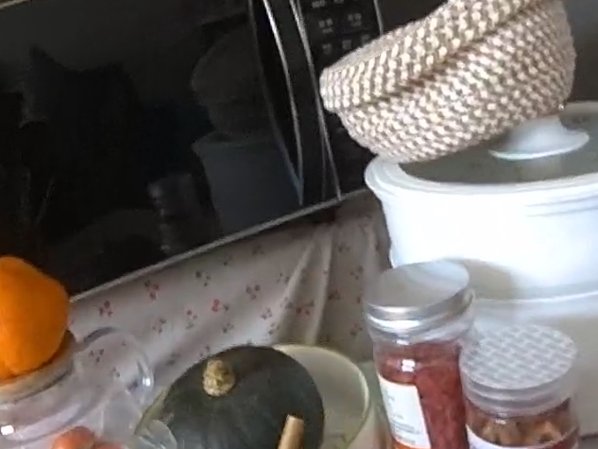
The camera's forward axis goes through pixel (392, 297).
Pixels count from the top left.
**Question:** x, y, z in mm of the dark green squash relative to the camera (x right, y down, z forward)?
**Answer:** (-83, 63, 364)

